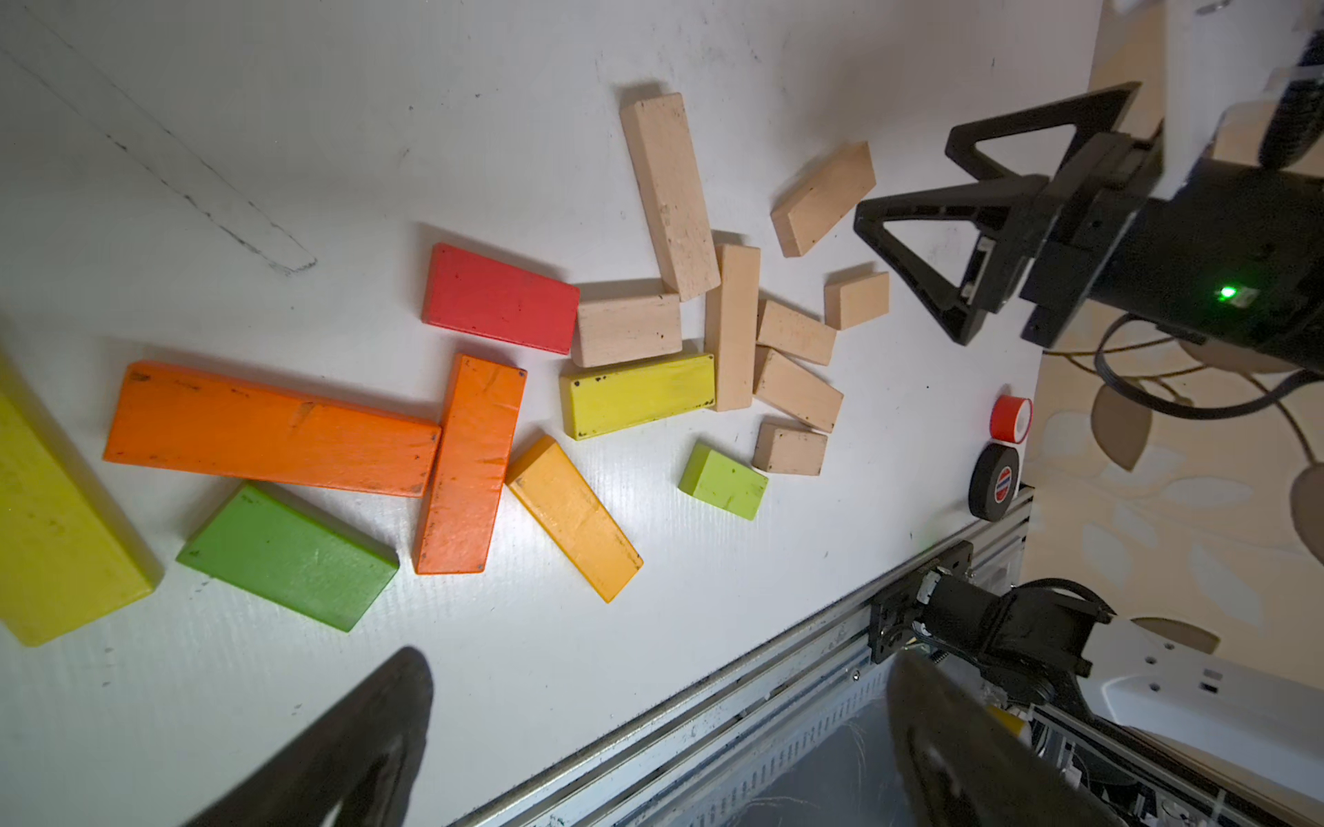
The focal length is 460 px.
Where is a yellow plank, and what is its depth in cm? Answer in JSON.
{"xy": [545, 480], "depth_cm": 21.5}
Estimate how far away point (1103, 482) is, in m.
0.610
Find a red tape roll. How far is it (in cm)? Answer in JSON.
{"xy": [1014, 411], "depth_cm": 52.0}
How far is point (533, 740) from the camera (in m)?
0.253
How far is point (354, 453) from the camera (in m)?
0.171
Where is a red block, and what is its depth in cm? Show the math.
Location: (489, 300)
Endpoints: (428, 282), (575, 317)
Apparent size = sqrt((575 - 428)^2 + (317 - 282)^2) = 151 px
Real size: about 6.0 cm
Distance from the camera = focal length * real size / apparent size = 460 * 6.0 / 151 = 18.3 cm
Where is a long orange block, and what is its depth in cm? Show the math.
Location: (204, 423)
Endpoints: (266, 480), (278, 388)
Apparent size = sqrt((278 - 266)^2 + (480 - 388)^2) = 93 px
Real size: about 3.0 cm
Distance from the camera = focal length * real size / apparent size = 460 * 3.0 / 93 = 14.8 cm
